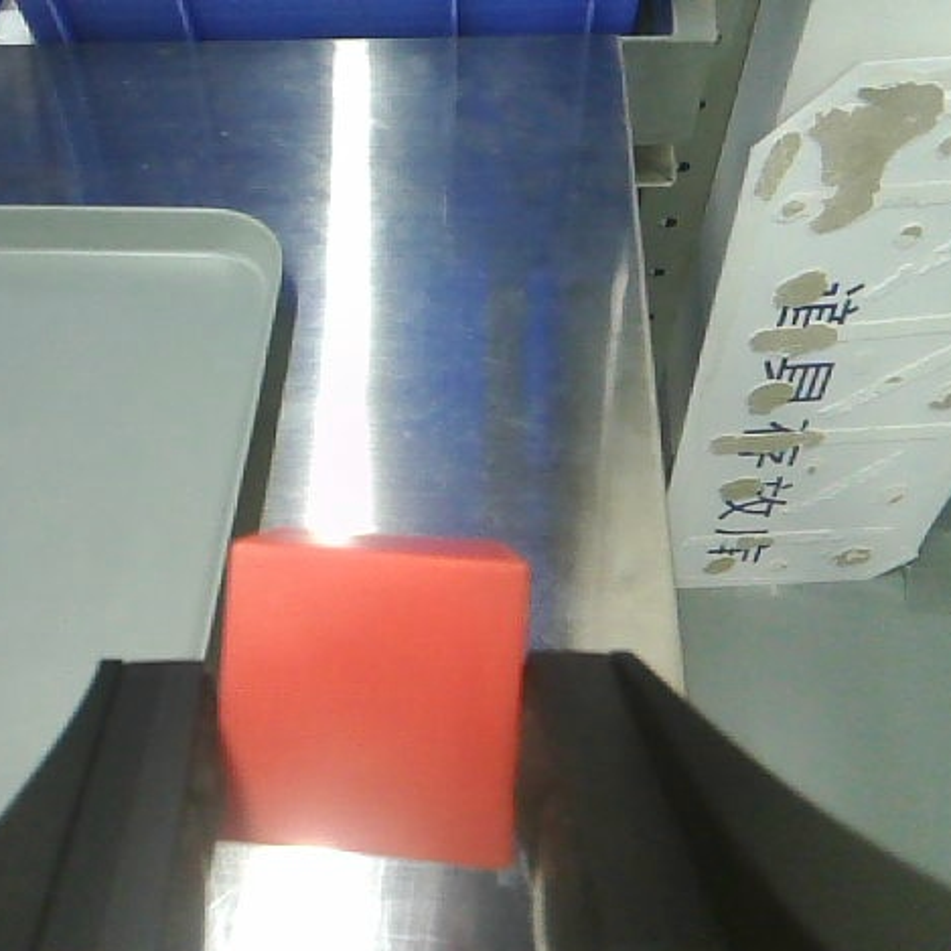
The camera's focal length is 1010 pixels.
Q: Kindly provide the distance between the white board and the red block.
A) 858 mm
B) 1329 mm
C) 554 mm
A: A)
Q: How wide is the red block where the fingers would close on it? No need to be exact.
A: 31 mm
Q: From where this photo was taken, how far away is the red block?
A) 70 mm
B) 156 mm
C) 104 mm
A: C)
